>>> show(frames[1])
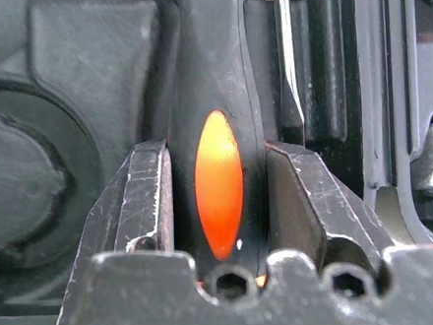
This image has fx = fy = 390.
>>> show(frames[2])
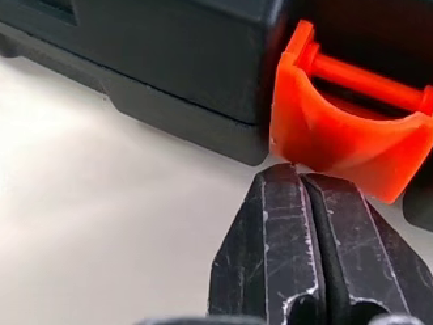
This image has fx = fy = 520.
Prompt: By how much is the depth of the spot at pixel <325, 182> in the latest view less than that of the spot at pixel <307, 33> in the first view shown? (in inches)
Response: 1.3 in

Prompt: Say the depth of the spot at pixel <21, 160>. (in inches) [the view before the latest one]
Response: 3.6 in

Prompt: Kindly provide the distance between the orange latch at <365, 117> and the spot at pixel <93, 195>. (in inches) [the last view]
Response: 2.8 in

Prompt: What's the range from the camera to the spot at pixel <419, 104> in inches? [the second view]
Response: 2.9 in

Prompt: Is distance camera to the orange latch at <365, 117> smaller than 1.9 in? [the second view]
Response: no

